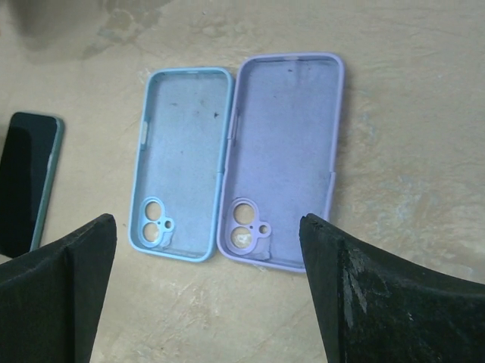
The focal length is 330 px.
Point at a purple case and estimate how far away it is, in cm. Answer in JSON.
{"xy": [286, 106], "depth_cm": 23.9}
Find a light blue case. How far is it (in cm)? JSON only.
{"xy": [188, 94], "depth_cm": 27.0}
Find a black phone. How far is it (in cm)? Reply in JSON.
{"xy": [34, 134], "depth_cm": 32.6}
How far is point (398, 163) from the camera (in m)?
0.210
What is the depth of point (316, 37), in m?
0.237
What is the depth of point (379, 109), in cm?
21.7
